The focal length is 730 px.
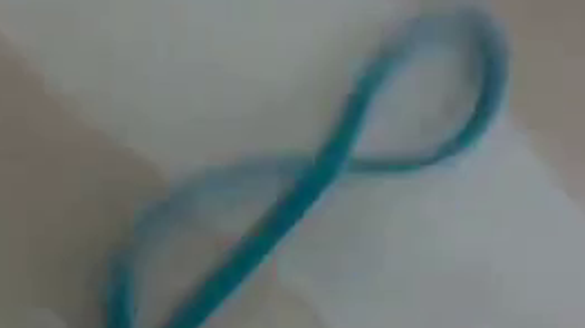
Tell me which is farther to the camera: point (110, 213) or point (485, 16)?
point (485, 16)

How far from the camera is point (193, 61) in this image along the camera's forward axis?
0.10 metres

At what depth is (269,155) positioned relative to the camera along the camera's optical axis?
4.41 inches

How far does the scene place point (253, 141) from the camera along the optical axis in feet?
0.36

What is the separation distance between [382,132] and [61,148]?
0.05 metres

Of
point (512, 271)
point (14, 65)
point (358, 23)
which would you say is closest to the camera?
point (14, 65)

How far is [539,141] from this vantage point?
13.2 cm

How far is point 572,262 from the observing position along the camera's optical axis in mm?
141

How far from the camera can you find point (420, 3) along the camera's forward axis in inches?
4.65

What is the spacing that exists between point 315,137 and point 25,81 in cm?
4.4

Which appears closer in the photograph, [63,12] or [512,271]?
[63,12]

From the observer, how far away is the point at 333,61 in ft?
0.37

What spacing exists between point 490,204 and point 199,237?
5.1cm

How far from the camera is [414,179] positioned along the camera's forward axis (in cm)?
12.4

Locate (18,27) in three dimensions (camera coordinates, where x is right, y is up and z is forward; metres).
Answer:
(-0.036, 0.018, 0.094)

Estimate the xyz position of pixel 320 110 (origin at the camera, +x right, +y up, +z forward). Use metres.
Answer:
(0.004, 0.008, 0.114)

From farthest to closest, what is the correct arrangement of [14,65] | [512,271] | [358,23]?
[512,271], [358,23], [14,65]

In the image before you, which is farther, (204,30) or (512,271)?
(512,271)

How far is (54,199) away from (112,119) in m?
0.01

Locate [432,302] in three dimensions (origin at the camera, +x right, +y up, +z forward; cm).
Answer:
(2.3, -2.4, 13.0)

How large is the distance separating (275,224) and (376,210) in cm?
1.7

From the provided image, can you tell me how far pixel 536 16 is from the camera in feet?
0.42
